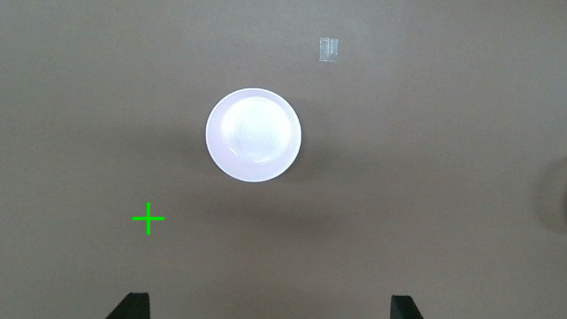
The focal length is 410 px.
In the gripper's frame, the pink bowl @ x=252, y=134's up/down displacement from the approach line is 4.7cm up.
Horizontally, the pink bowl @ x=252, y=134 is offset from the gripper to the left.
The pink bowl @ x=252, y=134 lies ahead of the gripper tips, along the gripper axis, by 41.1cm.
